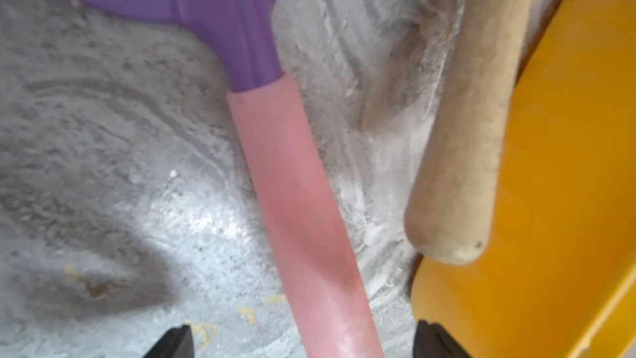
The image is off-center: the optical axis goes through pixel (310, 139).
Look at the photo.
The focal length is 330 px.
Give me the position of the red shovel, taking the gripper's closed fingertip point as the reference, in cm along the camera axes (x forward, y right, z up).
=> (-1.0, 3.7, 3.4)
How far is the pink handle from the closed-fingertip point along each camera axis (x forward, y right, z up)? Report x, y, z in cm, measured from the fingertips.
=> (-1.1, 0.1, 3.0)
